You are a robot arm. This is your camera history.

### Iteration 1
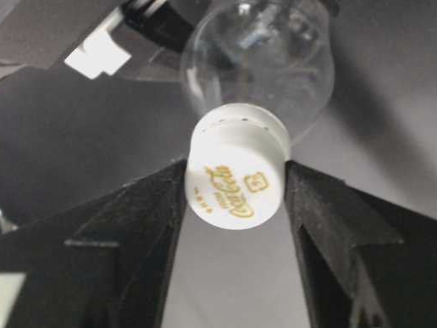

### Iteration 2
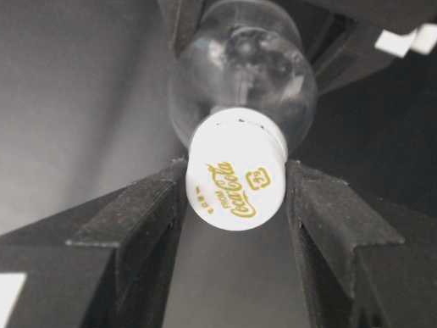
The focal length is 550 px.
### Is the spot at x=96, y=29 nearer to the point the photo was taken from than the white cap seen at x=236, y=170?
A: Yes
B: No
B: No

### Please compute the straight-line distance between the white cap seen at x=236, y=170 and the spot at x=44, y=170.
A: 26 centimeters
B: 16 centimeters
A: 26 centimeters

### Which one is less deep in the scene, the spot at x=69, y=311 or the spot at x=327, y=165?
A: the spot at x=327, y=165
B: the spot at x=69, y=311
B: the spot at x=69, y=311

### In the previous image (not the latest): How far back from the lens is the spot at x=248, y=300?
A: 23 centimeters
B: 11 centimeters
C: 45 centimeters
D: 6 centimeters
C: 45 centimeters

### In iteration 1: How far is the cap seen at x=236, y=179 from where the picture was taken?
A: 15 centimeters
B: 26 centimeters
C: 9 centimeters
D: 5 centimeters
A: 15 centimeters

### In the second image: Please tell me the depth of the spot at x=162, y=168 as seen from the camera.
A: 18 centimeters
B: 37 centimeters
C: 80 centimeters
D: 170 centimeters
B: 37 centimeters

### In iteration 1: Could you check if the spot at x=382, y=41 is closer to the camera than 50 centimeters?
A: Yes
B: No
A: Yes

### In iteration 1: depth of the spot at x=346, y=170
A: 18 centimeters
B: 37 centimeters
B: 37 centimeters

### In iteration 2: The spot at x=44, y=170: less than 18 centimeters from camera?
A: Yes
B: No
B: No

